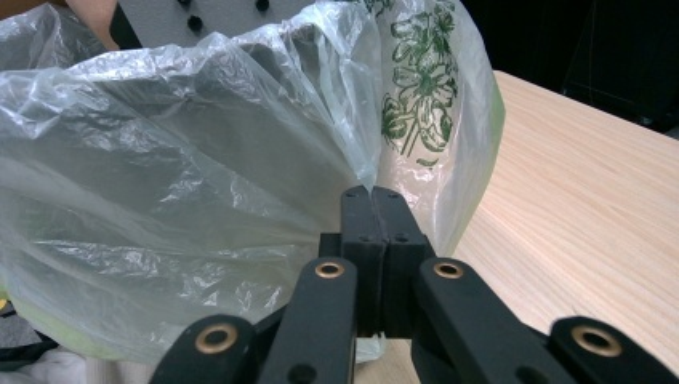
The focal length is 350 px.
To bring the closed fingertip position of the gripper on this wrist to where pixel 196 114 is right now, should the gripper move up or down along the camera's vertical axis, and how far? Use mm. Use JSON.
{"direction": "up", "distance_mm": 26}

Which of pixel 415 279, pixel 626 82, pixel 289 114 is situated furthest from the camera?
pixel 626 82

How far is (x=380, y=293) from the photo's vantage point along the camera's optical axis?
8.2cm

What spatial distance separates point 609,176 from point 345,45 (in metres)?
0.433

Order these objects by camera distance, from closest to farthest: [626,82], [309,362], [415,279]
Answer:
1. [309,362]
2. [415,279]
3. [626,82]

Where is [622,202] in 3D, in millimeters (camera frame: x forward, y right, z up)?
(371, 304, -12)

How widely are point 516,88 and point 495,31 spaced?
1159mm

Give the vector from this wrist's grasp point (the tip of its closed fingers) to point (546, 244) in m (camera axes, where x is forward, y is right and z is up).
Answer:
(0.228, 0.196, -0.045)

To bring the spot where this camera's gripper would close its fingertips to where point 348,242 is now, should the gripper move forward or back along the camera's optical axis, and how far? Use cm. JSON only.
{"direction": "back", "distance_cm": 3.3}

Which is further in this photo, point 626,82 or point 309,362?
point 626,82

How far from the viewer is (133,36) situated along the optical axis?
0.405 ft

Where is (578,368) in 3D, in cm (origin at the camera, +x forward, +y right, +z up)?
(5.0, 3.5, -2.6)

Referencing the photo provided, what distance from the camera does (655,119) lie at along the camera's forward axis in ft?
4.565

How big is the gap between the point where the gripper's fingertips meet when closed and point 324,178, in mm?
18

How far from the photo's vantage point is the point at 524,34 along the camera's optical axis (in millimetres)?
1501

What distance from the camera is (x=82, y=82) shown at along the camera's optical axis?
0.078m

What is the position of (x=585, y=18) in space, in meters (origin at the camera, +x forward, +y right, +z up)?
(1.370, 0.977, 0.688)

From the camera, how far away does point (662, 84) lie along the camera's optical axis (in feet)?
4.298

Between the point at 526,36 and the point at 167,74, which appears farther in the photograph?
the point at 526,36

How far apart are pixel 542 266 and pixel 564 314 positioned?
5.0 cm

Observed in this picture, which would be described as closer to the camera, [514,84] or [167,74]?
[167,74]

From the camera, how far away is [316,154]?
117 millimetres

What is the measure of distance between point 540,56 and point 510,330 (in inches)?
70.96

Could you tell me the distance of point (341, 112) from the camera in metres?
0.113

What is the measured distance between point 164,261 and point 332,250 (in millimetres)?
76

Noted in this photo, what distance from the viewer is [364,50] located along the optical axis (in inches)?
4.48

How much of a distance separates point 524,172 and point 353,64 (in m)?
0.391
